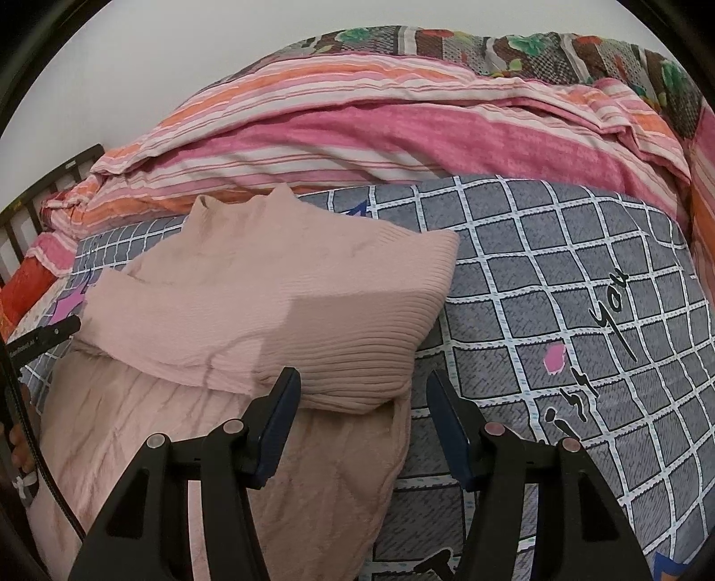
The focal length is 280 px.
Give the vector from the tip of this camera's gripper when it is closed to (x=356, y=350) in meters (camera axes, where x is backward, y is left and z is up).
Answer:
(0.003, 0.004, 0.015)

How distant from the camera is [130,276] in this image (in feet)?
0.823

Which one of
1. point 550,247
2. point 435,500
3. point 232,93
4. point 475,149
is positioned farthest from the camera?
point 232,93

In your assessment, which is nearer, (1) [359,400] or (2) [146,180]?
(1) [359,400]

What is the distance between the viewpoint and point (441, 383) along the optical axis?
10.0 cm

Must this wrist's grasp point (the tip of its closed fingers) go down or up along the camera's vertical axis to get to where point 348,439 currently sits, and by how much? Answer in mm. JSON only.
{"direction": "down", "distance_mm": 23}

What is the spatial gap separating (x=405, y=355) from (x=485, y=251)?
0.417 feet

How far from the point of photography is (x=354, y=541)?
3.01 inches

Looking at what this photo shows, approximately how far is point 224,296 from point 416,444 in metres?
0.157

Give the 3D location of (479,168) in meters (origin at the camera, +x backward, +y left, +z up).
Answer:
(-0.228, -0.113, 0.132)

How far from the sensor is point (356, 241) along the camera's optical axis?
0.230 meters

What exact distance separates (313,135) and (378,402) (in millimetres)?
270

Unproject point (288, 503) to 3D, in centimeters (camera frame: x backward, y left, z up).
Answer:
(-9.0, 3.1, -8.2)

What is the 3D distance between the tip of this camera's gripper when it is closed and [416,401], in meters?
0.029

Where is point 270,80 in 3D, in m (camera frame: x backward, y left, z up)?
(-0.249, 0.117, 0.285)

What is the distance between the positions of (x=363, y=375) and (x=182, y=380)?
11.4 centimetres

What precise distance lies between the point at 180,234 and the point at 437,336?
315 mm

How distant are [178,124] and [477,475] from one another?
1.608 ft

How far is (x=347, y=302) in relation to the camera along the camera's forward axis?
148mm

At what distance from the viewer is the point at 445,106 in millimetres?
217

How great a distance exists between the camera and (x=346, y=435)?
4.50 inches

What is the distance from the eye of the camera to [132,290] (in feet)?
0.695

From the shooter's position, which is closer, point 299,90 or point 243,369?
point 243,369

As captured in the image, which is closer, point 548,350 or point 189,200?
point 548,350

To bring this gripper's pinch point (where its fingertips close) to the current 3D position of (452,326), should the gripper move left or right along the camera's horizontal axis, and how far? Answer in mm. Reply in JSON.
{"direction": "right", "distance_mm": 55}

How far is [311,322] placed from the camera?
5.58 inches

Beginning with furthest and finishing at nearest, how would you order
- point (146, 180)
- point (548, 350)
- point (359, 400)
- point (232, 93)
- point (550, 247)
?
1. point (146, 180)
2. point (232, 93)
3. point (550, 247)
4. point (548, 350)
5. point (359, 400)
